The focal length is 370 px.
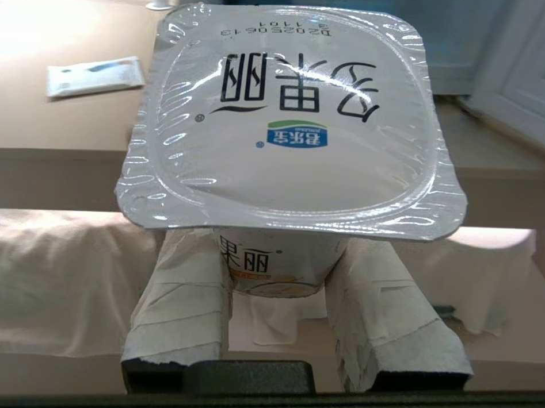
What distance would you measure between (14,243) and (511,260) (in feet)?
3.01

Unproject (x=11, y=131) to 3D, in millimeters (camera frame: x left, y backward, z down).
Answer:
(294, -398, -82)

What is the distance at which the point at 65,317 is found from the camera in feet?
2.35

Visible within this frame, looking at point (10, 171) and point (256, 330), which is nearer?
point (10, 171)

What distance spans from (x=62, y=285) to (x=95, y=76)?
426 mm

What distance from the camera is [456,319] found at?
2.667 feet

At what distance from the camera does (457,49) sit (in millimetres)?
487

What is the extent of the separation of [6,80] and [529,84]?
25.07 inches

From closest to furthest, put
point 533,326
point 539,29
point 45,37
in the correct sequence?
point 539,29
point 45,37
point 533,326

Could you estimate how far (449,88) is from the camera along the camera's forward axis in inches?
19.15

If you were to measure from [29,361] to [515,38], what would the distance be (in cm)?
97.8

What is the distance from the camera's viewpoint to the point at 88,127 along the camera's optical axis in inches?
16.25

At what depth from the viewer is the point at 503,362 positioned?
31.51 inches

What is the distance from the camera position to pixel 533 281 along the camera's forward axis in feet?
3.05

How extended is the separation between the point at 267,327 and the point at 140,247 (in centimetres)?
30.8

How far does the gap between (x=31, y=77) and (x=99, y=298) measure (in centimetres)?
41.5

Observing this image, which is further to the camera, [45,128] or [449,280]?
[449,280]

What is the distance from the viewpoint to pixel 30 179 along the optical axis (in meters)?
0.41

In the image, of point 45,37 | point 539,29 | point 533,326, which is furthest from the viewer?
point 533,326

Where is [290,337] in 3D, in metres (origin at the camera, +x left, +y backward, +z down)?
(-0.035, -0.771, 0.273)

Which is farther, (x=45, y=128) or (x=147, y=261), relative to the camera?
(x=147, y=261)

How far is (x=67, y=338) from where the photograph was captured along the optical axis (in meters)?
0.72

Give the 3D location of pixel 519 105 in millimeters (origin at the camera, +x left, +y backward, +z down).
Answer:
(-262, -421, -105)
